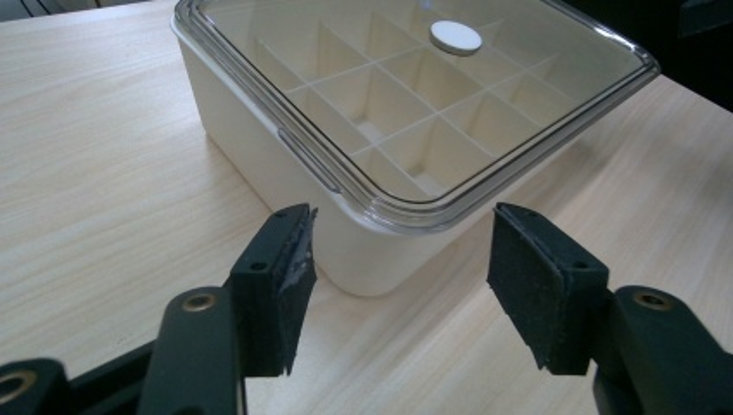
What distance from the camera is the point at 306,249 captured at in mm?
94

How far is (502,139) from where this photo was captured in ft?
0.924

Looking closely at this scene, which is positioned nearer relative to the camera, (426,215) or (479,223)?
(426,215)

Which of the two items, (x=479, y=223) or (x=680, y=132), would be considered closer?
(x=479, y=223)

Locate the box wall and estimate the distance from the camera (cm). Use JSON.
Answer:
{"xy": [251, 147], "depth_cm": 20.3}

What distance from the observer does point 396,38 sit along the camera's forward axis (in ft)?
1.033

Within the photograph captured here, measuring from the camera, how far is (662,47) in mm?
489

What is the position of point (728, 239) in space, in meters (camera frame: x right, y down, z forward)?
(0.289, 0.025, 0.298)

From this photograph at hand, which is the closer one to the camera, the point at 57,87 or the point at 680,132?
the point at 57,87

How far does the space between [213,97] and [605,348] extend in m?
0.213

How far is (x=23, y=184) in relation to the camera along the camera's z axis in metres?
0.216

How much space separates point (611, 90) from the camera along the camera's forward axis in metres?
0.236

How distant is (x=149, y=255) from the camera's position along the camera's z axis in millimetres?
203

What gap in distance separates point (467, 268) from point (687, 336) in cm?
18.0

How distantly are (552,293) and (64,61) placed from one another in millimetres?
364

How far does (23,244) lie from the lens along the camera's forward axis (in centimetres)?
19.5

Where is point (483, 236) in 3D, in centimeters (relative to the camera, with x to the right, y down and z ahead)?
(7.9, 1.9, 25.4)

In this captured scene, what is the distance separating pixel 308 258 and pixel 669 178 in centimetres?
37.7
